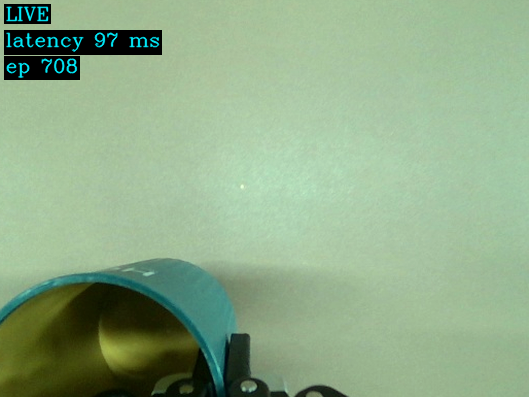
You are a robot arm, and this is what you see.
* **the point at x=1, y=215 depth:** 0.228 meters
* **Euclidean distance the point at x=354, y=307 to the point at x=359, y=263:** 0.026 meters
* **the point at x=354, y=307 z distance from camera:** 0.238 meters
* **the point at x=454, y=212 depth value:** 0.247 meters
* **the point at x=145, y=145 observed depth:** 0.237 meters
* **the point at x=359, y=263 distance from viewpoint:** 0.240 meters
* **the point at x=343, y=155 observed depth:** 0.245 meters
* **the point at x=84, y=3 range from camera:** 0.242 meters
